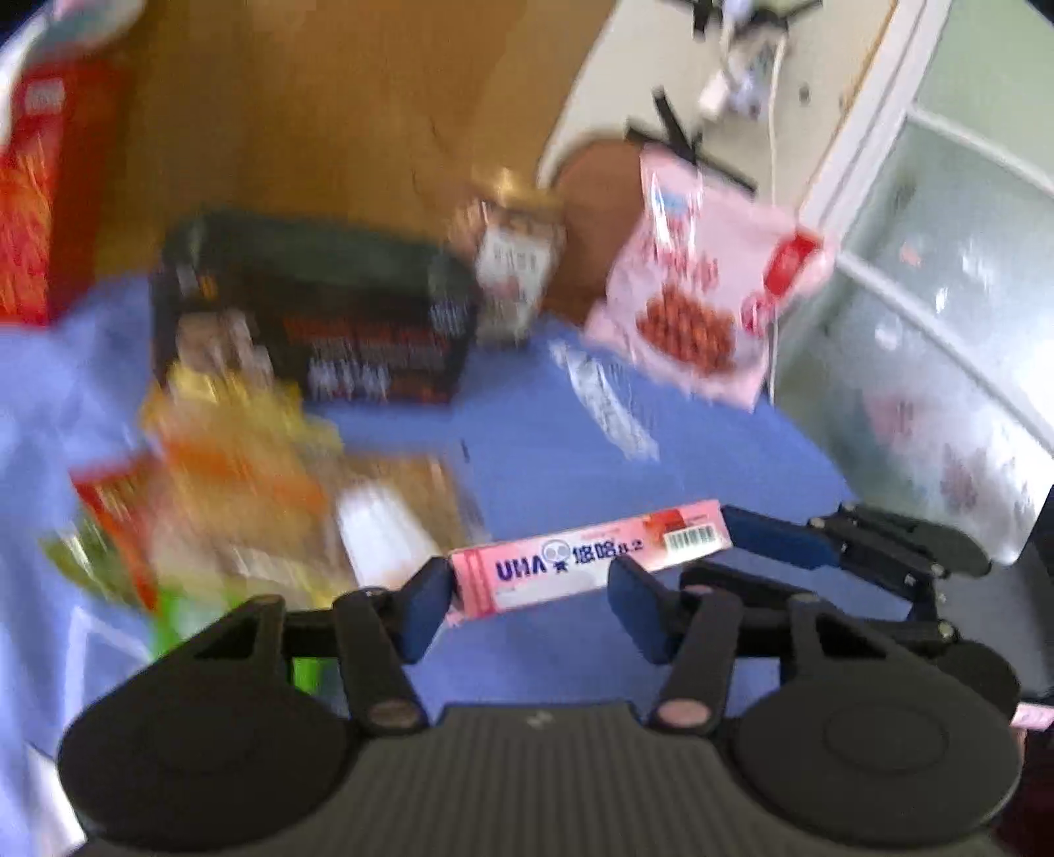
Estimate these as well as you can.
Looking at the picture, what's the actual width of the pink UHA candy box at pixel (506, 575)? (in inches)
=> 0.8 in.
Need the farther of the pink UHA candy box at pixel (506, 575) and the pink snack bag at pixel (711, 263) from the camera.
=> The pink snack bag.
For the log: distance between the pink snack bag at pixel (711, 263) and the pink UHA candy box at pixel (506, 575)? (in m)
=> 0.423 m.
